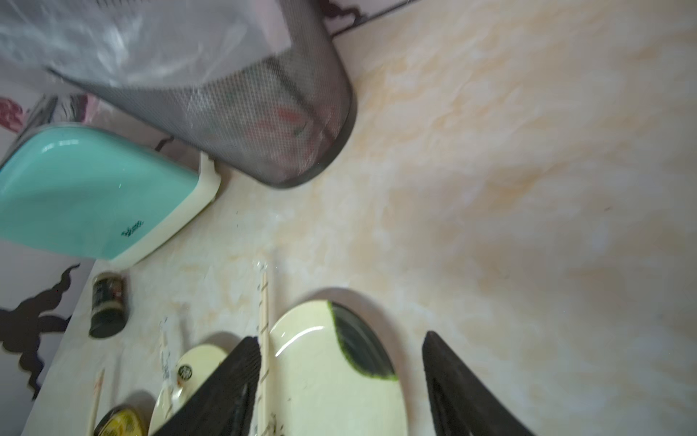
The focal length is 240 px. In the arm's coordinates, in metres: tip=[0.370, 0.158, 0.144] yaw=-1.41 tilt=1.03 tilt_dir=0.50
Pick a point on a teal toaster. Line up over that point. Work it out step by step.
Teal toaster: at (95, 197)
Going straight down, the gripper lands at: (418, 349)
Offset right in the image: about -0.360 m
Offset up in the image: about 0.158 m
Image right, in the arm's axes = (cos(yaw), sin(yaw)) = (cos(-1.41), sin(-1.41)) = (0.160, -0.987)
Image up, in the arm's axes = (-sin(yaw), cos(yaw)) = (0.987, 0.160)
Move = offset right * image right + offset up * image up = -0.360 * (0.160, -0.987) + 0.158 * (0.987, 0.160) = (0.098, 0.381) m
New position = tip + move = (0.370, 0.158) + (0.098, 0.381) = (0.468, 0.539) m
Distance to move = sqrt(0.098^2 + 0.381^2) = 0.393 m
Lined up before the move (within 0.02 m)? 0.393 >= 0.02, so no
